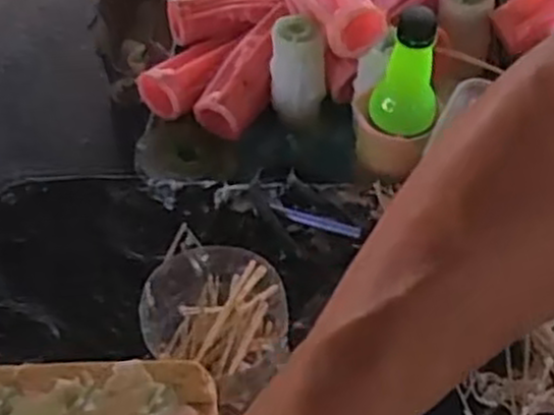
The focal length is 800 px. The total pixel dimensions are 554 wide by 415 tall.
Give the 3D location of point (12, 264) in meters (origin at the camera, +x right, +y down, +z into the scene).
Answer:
(-0.223, 0.048, 0.688)

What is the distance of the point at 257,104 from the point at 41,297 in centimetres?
28.3

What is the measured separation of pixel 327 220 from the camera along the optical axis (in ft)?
2.268

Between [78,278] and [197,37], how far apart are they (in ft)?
1.075

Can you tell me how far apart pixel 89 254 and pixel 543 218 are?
463 mm

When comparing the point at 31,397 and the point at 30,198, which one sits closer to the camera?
the point at 31,397

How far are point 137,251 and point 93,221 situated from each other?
4.9 cm

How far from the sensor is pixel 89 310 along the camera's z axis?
26.17 inches

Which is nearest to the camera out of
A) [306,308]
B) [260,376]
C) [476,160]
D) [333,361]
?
[333,361]

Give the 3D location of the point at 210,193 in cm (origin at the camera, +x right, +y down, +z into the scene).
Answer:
(-6.0, -1.3, 72.3)

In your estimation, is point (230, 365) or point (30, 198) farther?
point (30, 198)

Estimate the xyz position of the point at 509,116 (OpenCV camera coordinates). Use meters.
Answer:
(0.094, -0.037, 0.324)

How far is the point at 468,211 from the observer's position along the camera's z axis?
0.309 metres

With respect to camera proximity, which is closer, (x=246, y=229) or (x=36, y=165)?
(x=246, y=229)

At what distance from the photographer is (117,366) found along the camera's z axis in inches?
16.09

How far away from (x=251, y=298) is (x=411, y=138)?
218 mm

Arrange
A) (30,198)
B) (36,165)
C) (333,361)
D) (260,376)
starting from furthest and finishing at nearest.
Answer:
(36,165) > (30,198) > (260,376) > (333,361)

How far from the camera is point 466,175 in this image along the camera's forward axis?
0.318 metres

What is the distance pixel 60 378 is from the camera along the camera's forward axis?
40.6 centimetres

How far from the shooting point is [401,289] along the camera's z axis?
30.2 cm

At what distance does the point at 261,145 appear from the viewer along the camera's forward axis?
2.667 feet

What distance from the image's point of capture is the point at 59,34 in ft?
6.772

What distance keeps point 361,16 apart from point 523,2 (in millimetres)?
169
